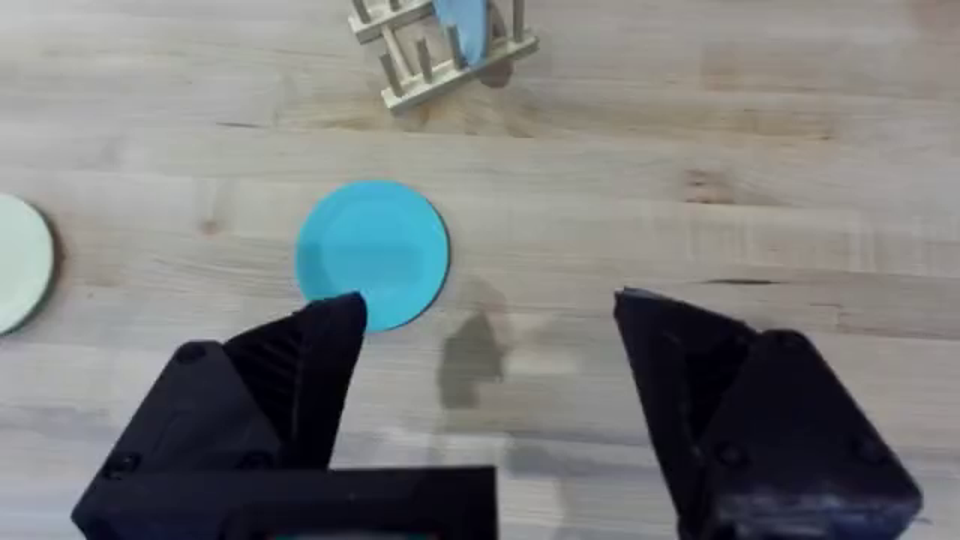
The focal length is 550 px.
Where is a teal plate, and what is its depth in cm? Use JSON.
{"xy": [371, 242], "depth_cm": 41.3}
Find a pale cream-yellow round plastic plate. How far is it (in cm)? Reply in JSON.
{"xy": [24, 231], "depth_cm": 43.0}
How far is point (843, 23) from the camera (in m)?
0.431
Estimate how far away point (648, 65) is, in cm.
43.2
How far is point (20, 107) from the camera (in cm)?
44.9
